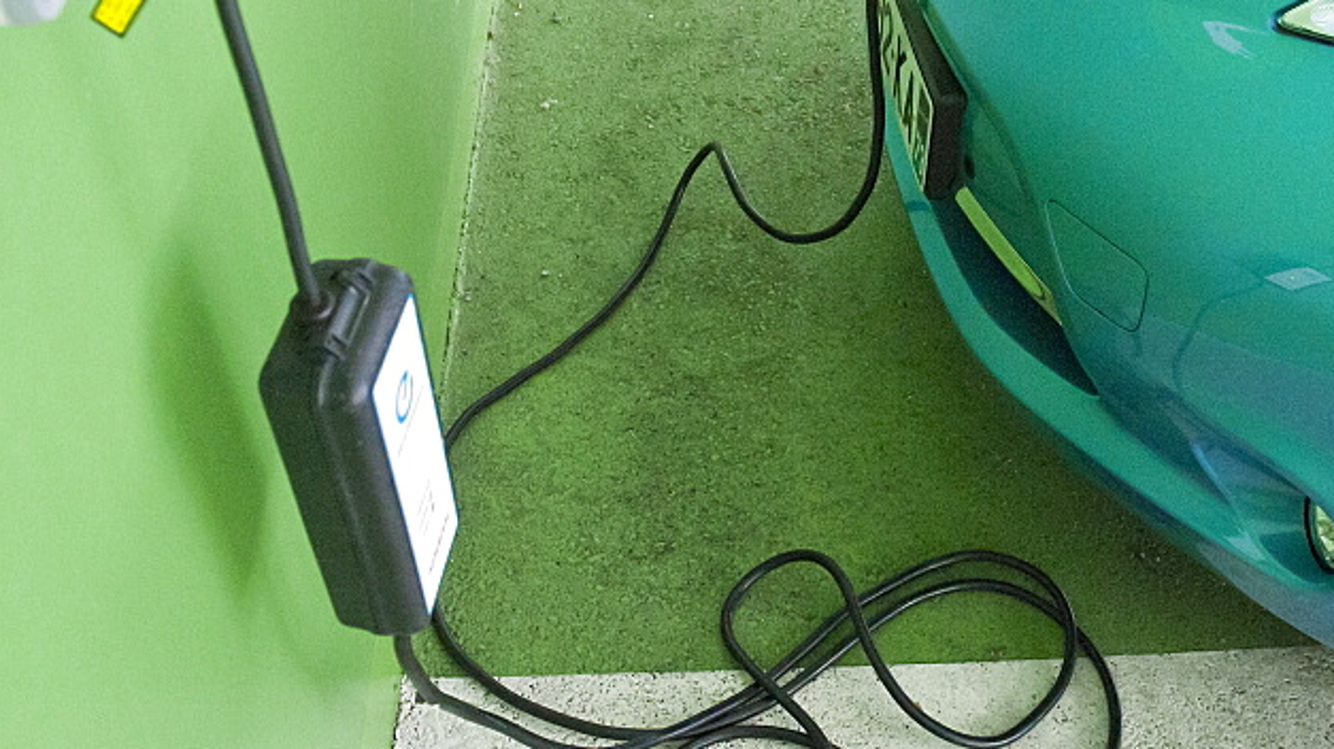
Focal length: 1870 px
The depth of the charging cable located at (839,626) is 5.5 feet.
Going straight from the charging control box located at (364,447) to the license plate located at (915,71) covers 2.3 feet.
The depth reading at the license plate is 5.2 feet.
